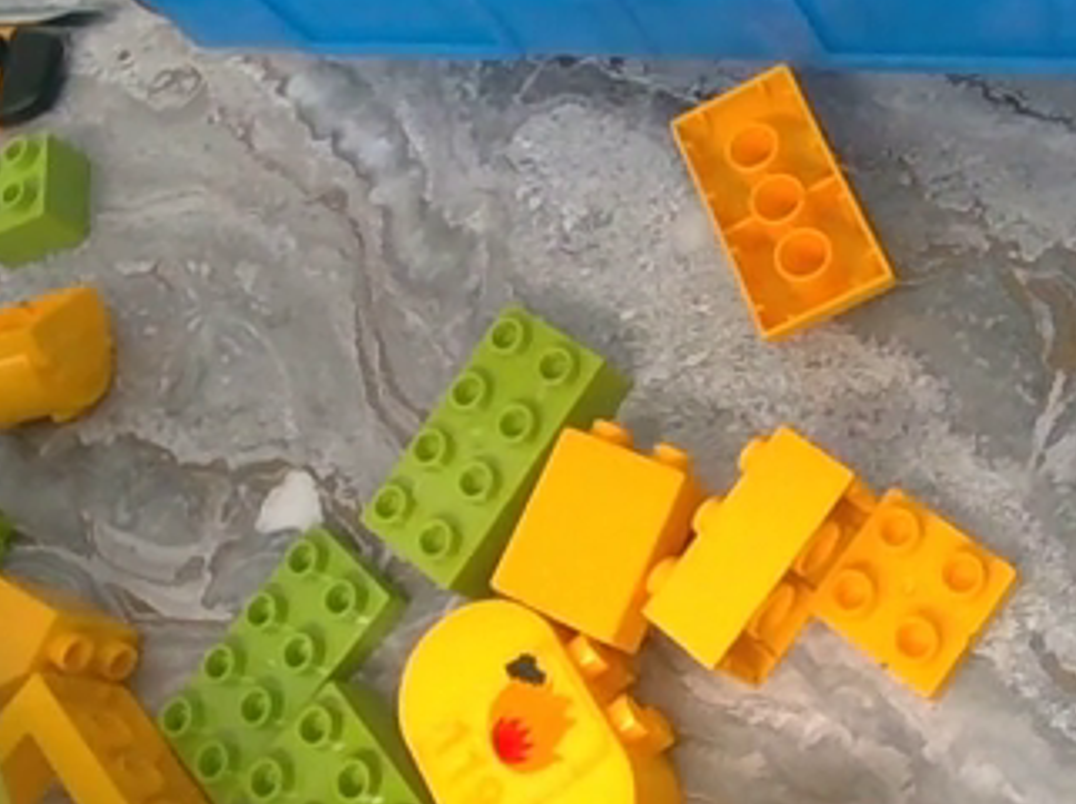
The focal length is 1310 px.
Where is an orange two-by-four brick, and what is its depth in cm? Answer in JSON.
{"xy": [792, 229], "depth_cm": 29.8}
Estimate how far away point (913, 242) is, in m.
0.309
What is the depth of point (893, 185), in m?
0.316
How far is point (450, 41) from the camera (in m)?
0.350
